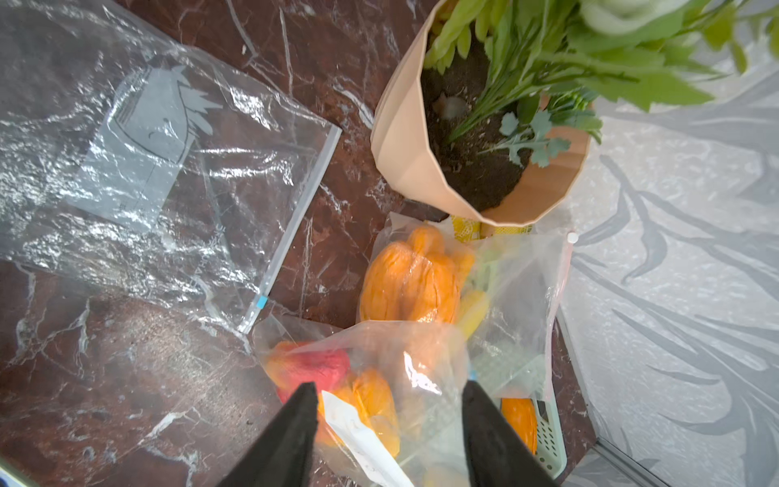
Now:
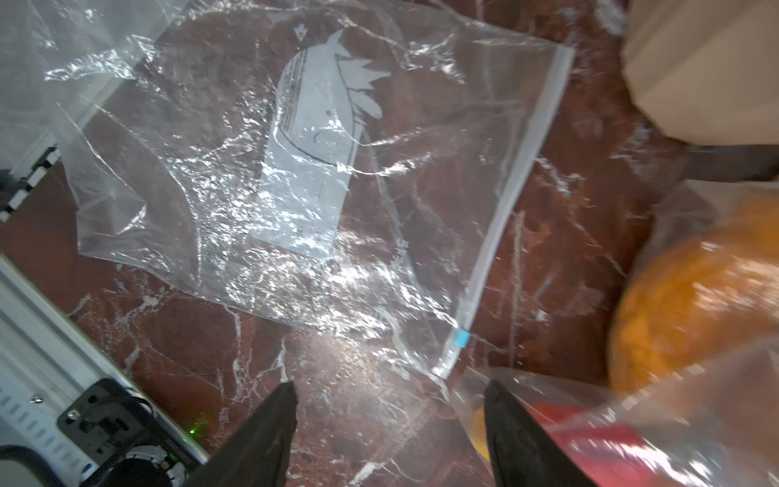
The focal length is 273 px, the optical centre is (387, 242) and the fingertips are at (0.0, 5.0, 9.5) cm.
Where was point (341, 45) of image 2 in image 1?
[183, 76]
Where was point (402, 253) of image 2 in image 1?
[220, 235]
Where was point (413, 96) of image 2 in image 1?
[238, 127]
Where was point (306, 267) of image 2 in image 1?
[124, 236]
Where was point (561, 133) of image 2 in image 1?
[338, 175]
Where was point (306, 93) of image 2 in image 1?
[146, 100]
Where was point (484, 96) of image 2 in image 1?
[289, 140]
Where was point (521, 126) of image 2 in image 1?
[312, 165]
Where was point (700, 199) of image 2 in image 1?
[391, 222]
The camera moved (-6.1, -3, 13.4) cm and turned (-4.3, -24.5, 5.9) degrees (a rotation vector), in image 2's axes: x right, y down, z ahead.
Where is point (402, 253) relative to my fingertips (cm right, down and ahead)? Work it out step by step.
Match in image 1: (220, 235)
Lens distortion: small
With the camera's turn undone = (220, 235) rotated by (4.3, 24.5, -5.9) degrees = (353, 226)
Shift in x = 353 − 402 = -49 px
Pixels from centre = 353 − 387 = -34 px
Depth = (focal length × move right − pixels from centre × move ahead) ÷ shift = (273 × (-6.1) − (-34) × 13.4) ÷ (-49) = (-1665.3 − (-455.6)) ÷ (-49) = -1209.7 ÷ (-49) = 24.7 cm
Right of the camera = (x − centre x) × depth ÷ focal length = (402 − 387) × 24.7 ÷ 273 = 1.4 cm
Down from the camera = (y − centre y) × depth ÷ focal length = (253 − 242) × 24.7 ÷ 273 = 1.0 cm
Offset = (right, down, depth) − fingertips = (1.4, 1.0, 24.7) − (0.0, 5.0, 9.5) = (1.4, -4.0, 15.2) cm
Between the fingers? no
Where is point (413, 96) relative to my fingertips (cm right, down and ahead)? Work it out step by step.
Match in image 1: (238, 127)
Lens distortion: small
With the camera's turn undone = (238, 127) rotated by (4.3, 24.5, -5.9) degrees = (354, 128)
Shift in x = 354 − 413 = -59 px
Pixels from centre = 354 − 387 = -33 px
Depth = (focal length × move right − pixels from centre × move ahead) ÷ shift = (273 × (-6.1) − (-33) × 13.4) ÷ (-59) = (-1665.3 − (-442.2)) ÷ (-59) = -1223.1 ÷ (-59) = 20.7 cm
Right of the camera ≈ 1.9 cm
Down from the camera ≈ -10.3 cm
Offset = (right, down, depth) − fingertips = (1.9, -10.3, 20.7) − (0.0, 5.0, 9.5) = (1.9, -15.3, 11.2) cm
Between the fingers? no
